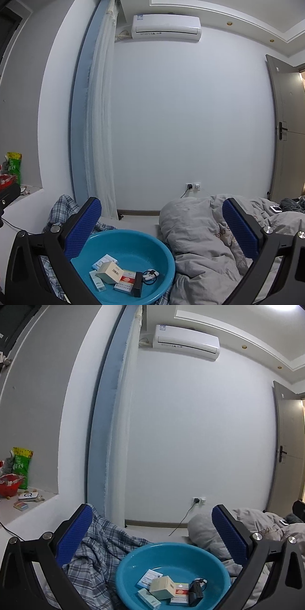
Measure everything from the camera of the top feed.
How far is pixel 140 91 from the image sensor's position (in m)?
1.438

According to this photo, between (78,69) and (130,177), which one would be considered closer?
(78,69)

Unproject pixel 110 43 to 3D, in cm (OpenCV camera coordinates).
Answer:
(-40.9, -102.1, 103.3)

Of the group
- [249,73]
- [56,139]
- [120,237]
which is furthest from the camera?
[249,73]

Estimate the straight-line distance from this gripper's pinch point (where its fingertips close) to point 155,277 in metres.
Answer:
0.417

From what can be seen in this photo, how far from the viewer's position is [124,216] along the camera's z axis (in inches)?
60.65

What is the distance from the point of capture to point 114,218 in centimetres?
117.3

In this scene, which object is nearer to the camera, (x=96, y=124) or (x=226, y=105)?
(x=96, y=124)

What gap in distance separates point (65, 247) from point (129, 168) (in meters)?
1.481

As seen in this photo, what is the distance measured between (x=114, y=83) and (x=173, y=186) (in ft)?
4.317

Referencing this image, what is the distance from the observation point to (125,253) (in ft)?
1.523

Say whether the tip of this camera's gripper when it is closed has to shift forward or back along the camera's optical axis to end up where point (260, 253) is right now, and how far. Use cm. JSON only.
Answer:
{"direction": "back", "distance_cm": 8.2}

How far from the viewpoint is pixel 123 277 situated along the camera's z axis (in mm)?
329

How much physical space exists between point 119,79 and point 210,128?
1.140 m

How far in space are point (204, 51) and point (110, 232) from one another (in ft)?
6.324

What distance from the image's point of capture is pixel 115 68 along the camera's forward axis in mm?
1420

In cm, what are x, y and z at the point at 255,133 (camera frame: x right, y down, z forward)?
(125.1, -24.1, 141.3)

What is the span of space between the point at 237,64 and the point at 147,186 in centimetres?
186.5

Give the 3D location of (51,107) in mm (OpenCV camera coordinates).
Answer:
(-628, -284, 705)

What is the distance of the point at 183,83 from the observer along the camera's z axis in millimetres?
1406

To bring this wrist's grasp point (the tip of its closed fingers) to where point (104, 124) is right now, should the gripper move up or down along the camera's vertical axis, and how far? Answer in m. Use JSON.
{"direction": "up", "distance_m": 0.251}

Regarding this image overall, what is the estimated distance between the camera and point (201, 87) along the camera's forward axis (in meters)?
1.399

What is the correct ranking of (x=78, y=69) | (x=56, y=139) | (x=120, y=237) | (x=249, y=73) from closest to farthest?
1. (x=120, y=237)
2. (x=56, y=139)
3. (x=78, y=69)
4. (x=249, y=73)

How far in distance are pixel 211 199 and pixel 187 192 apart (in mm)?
913

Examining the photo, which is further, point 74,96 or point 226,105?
point 226,105

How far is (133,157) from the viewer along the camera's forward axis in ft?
4.964

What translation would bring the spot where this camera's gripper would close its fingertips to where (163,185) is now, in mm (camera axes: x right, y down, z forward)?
(106, 316, 1404)
